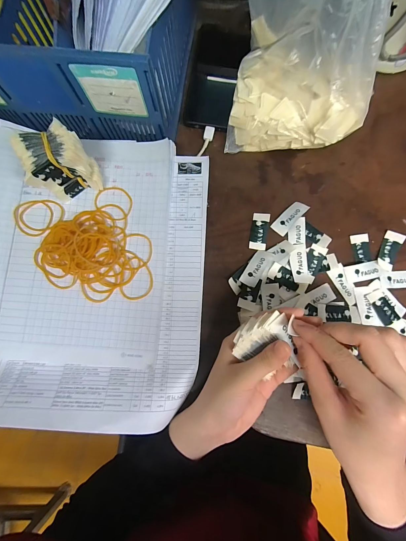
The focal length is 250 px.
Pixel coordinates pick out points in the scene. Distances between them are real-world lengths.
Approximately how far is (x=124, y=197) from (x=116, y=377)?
7.75 inches

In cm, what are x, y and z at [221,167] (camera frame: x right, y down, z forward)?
(2.4, -13.3, 32.2)

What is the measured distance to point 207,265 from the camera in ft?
0.99

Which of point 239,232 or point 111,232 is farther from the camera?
point 239,232

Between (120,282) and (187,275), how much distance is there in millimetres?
74

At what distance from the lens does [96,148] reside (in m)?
0.29

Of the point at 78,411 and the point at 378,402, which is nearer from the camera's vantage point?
the point at 378,402

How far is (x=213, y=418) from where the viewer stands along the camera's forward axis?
223mm

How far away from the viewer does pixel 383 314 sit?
0.28 meters

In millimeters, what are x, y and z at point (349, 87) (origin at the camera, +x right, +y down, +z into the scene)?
(154, -193, 263)

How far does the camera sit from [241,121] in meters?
0.31

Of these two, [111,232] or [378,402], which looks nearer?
[378,402]

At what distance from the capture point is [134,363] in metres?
0.26

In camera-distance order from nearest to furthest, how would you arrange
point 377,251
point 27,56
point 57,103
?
point 27,56 → point 57,103 → point 377,251

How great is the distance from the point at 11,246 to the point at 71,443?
0.93 meters

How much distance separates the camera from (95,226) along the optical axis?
0.908 feet

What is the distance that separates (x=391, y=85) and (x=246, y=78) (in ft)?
0.66

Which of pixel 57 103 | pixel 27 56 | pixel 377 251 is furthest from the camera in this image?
pixel 377 251

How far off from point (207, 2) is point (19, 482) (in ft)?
4.80

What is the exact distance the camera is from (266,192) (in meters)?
0.32

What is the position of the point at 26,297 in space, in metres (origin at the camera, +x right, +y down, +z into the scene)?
(-0.190, 0.029, 0.267)

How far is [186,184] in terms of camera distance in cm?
29.0

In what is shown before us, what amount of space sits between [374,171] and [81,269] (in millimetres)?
374
